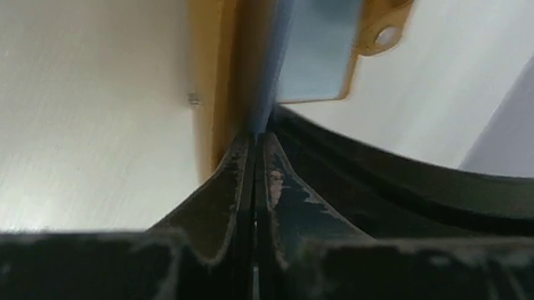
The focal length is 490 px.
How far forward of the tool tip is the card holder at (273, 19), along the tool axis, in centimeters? 2.0
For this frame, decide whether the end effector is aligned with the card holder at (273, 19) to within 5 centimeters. Yes
